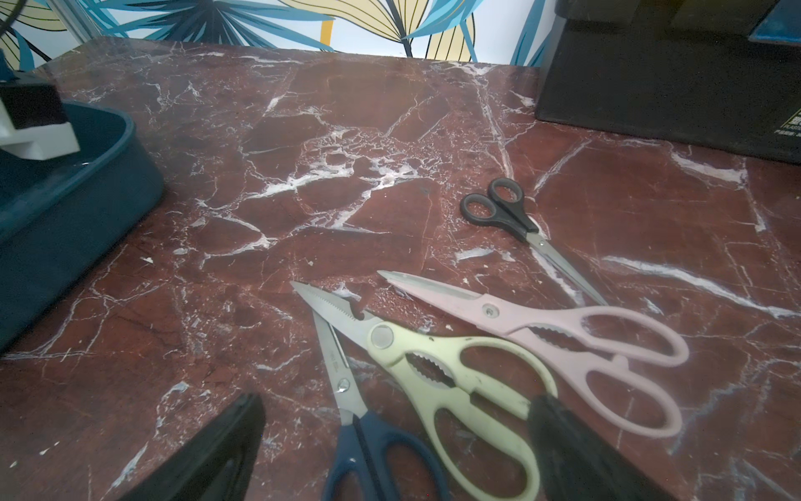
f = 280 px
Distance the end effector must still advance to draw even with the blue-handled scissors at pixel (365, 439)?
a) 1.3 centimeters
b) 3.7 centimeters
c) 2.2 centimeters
b
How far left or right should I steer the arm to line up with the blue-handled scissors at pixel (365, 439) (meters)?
Left 0.017 meters.
